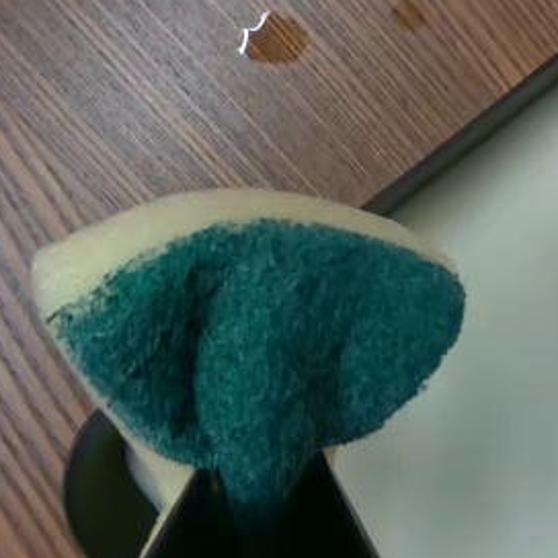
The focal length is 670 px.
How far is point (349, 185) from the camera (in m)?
0.204
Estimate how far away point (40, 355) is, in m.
0.201
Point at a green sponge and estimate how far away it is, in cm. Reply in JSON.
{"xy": [255, 341], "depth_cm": 7.8}
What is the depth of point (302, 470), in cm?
8.2
